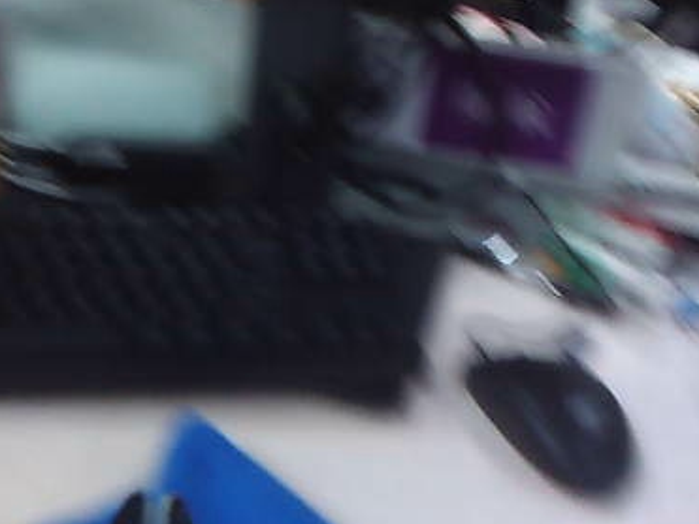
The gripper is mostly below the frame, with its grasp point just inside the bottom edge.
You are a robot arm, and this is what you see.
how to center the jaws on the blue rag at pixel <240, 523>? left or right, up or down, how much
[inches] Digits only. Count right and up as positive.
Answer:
0.3, -9.4
